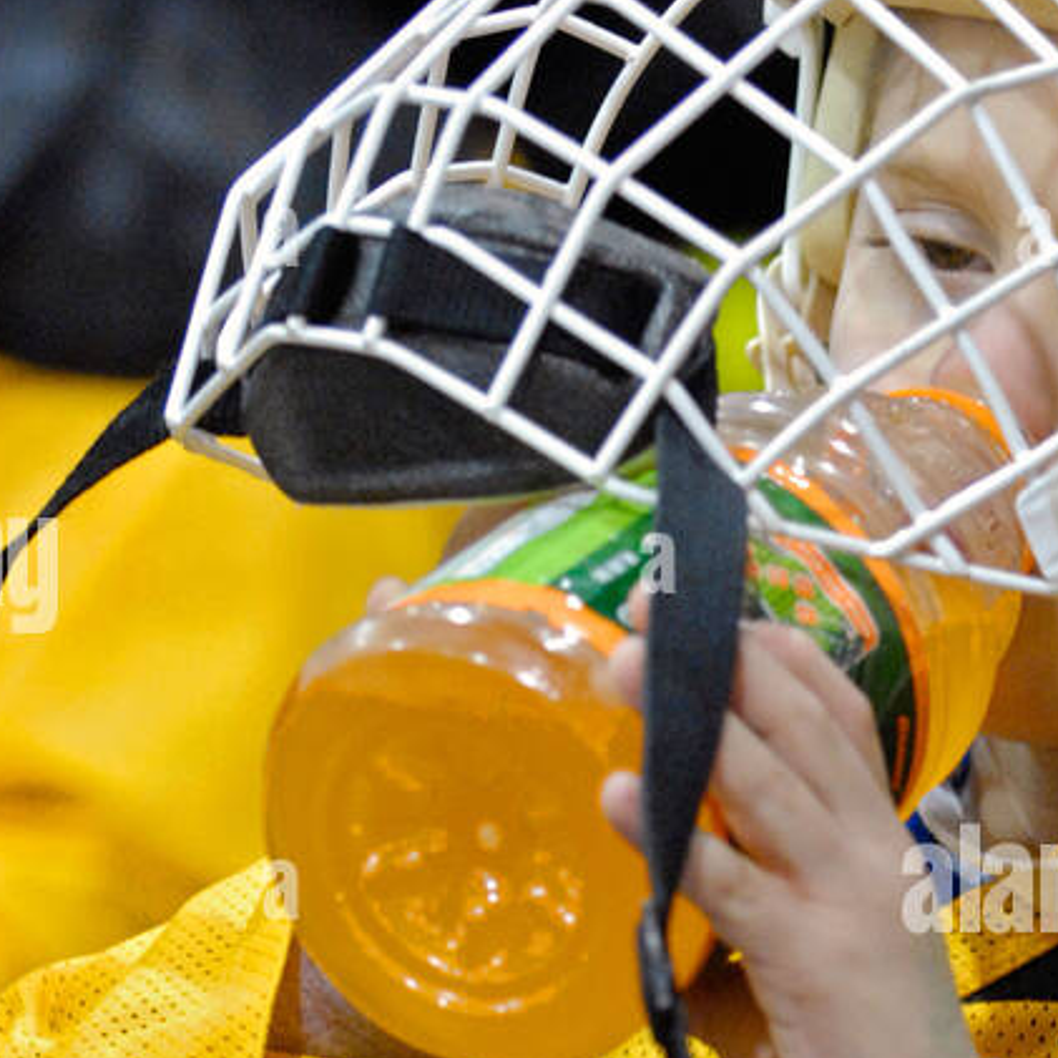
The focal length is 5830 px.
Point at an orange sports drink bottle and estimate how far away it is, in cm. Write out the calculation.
Location: (529, 742)
Opposite edges: (305, 946), (1003, 443)
Apparent size = sqrt((1003 - 305)^2 + (946 - 443)^2) = 860 px
True size ≈ 16.6 cm
Depth = focal length * true size / apparent size = 5830 * 16.6 / 860 = 112.5 cm
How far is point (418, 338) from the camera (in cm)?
111.1
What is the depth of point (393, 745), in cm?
111.4
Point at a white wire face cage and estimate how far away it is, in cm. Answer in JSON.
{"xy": [637, 257], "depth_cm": 111.9}
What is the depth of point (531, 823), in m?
1.114
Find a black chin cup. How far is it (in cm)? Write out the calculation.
Location: (466, 335)
Opposite edges: (204, 425), (707, 275)
Apparent size = sqrt((707 - 204)^2 + (425 - 275)^2) = 525 px
True size ≈ 10.1 cm
Depth = focal length * true size / apparent size = 5830 * 10.1 / 525 = 112.2 cm
